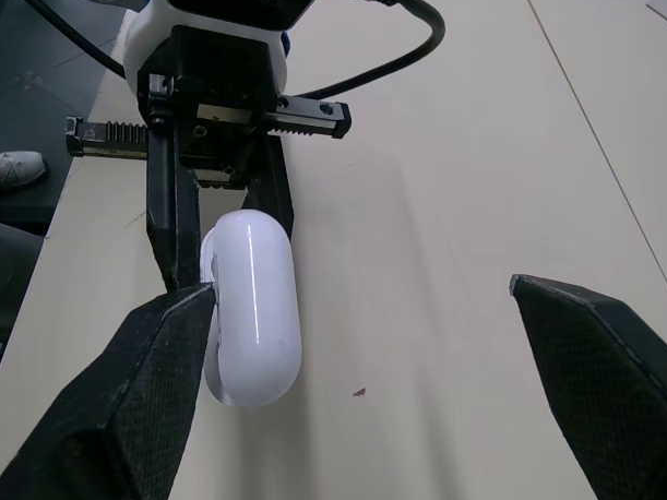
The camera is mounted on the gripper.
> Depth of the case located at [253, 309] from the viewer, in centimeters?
10.5
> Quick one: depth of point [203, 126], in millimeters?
150
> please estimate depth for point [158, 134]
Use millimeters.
142
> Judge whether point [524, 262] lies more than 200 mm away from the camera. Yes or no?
yes
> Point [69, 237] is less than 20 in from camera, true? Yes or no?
yes
